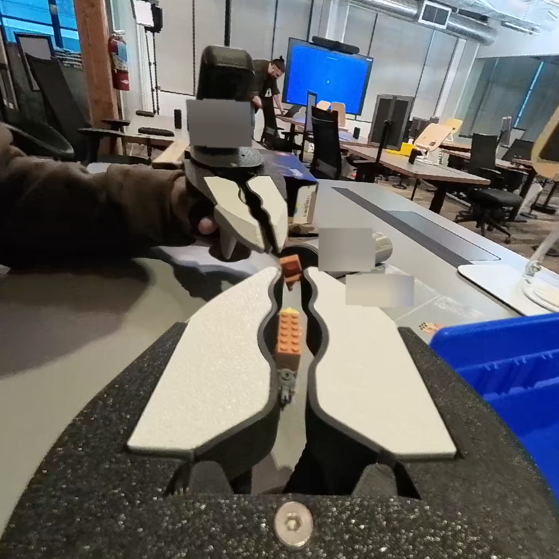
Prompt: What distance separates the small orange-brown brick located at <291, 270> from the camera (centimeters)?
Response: That's 14.1 cm.

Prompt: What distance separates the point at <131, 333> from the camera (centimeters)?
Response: That's 28.4 cm.

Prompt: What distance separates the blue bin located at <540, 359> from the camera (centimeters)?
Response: That's 19.1 cm.

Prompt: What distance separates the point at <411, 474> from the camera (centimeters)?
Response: That's 5.8 cm.

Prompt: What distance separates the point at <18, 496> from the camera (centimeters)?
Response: That's 16.8 cm.

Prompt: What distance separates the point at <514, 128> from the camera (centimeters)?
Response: That's 459.7 cm.

